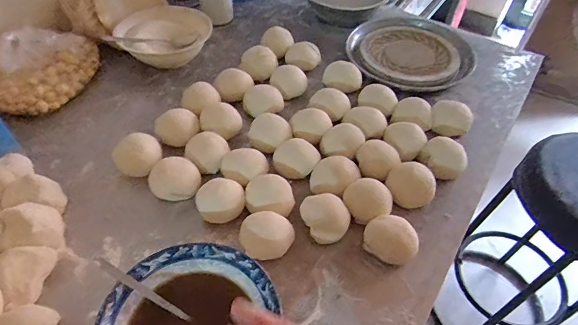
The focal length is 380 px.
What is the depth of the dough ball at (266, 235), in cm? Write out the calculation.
Endpoints: (238, 235), (294, 235)
Physical size: about 6.8 cm
Apparent size = 294 - 238 = 56 px
Depth = focal length * physical size / apparent size = 380 * 6.8 / 56 = 46.1 cm
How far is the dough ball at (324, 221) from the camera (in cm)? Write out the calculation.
Endpoints: (301, 218), (351, 218)
Physical size: about 6.3 cm
Apparent size = 351 - 301 = 50 px
Depth = focal length * physical size / apparent size = 380 * 6.3 / 50 = 47.9 cm
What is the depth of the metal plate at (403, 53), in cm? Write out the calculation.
Endpoints: (349, 34), (472, 72)
Physical size: about 24.5 cm
Apparent size = sqrt((472 - 349)^2 + (72 - 34)^2) = 129 px
Depth = focal length * physical size / apparent size = 380 * 24.5 / 129 = 72.2 cm
